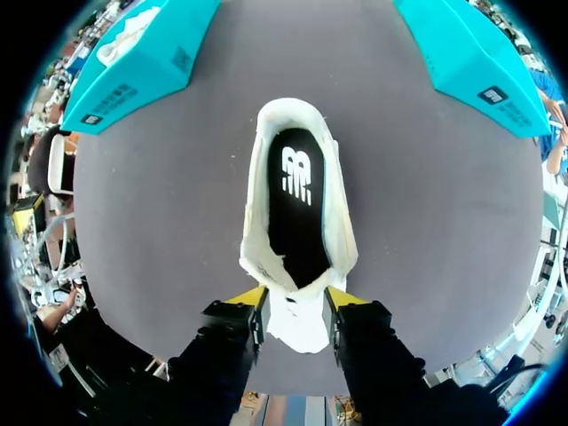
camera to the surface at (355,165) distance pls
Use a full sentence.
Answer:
The image puts the surface at (355,165) at a depth of 22.0 cm.
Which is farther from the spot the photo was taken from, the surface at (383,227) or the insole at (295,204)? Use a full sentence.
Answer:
Between the surface at (383,227) and the insole at (295,204), the one lying at greater depth is the surface at (383,227).
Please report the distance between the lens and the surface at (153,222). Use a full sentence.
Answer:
The distance from the camera to the surface at (153,222) is 24.9 cm.
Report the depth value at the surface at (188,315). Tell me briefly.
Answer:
The surface at (188,315) is at a depth of 27.0 cm.
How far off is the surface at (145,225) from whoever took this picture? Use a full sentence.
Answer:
The camera is separated from the surface at (145,225) by 25.1 cm.
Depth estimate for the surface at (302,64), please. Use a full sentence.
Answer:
The distance from the camera to the surface at (302,64) comes out to 20.2 cm.
